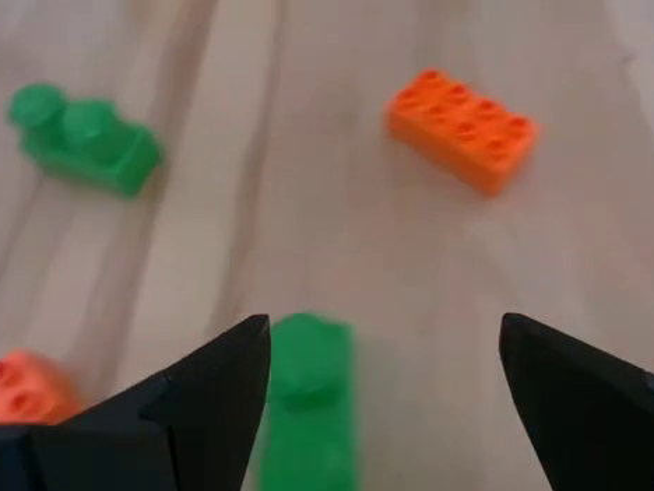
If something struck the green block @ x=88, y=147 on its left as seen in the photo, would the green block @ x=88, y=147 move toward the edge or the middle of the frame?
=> The middle
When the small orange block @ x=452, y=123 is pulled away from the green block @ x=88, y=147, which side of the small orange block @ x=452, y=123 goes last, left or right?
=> Left
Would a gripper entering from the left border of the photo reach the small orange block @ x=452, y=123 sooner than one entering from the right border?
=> No
